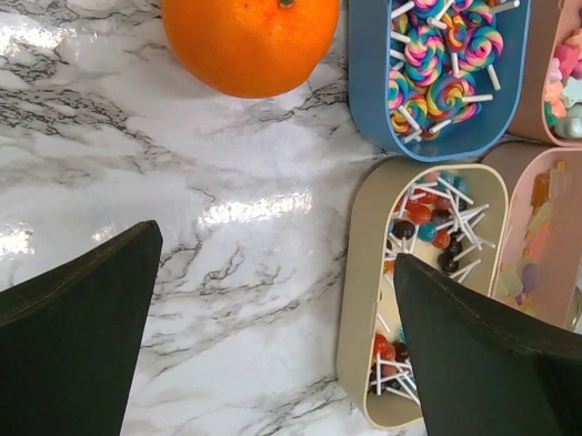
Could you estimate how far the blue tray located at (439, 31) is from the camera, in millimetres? Its depth is about 253 millimetres.
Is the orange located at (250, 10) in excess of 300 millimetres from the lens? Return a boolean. false
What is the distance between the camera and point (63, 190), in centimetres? Approximately 21.1 centimetres.
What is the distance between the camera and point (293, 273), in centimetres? That's 28.4 centimetres.
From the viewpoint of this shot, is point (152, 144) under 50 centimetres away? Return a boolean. true
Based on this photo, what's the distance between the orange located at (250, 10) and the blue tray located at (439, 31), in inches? It comes to 5.7 inches.
